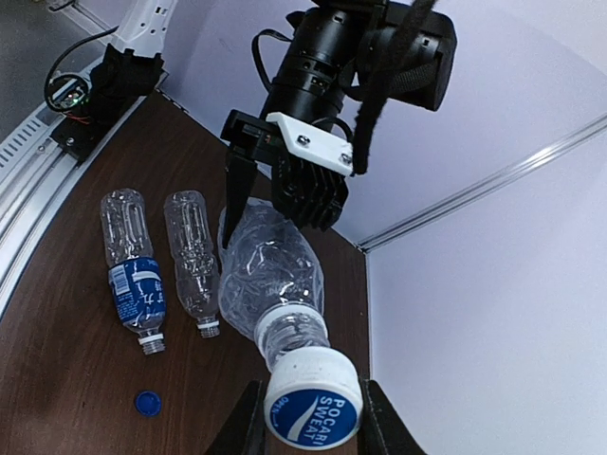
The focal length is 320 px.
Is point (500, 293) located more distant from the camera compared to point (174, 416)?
yes

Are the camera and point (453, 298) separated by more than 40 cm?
yes

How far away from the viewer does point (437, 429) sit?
53.5 cm

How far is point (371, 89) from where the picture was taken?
9.3 cm

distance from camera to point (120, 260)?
33.8 cm

